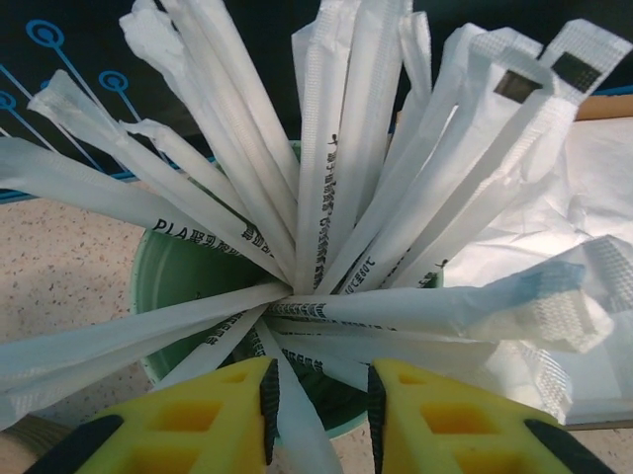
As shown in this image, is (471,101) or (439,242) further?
(439,242)

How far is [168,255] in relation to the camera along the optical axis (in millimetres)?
149

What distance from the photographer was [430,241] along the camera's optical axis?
0.366 ft

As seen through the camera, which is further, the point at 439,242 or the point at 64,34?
the point at 64,34

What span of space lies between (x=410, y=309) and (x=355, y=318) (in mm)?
24

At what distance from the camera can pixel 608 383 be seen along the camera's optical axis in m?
0.212

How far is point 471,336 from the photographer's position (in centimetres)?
8.2

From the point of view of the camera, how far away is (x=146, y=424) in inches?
2.43

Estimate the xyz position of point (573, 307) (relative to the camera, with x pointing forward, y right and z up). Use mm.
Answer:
(66, 44, -12)

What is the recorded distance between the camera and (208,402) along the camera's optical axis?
0.230ft

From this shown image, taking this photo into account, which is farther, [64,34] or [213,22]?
[64,34]

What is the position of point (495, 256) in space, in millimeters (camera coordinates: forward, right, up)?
(245, 114, -13)

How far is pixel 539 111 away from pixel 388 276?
6.7 cm

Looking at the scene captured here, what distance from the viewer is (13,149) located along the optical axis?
0.089 meters

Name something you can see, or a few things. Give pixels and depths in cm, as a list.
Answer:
- green cup (183, 277): 16.0 cm

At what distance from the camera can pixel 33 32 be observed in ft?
0.702

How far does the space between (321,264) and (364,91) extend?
75 mm

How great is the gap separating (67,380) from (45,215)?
0.285m
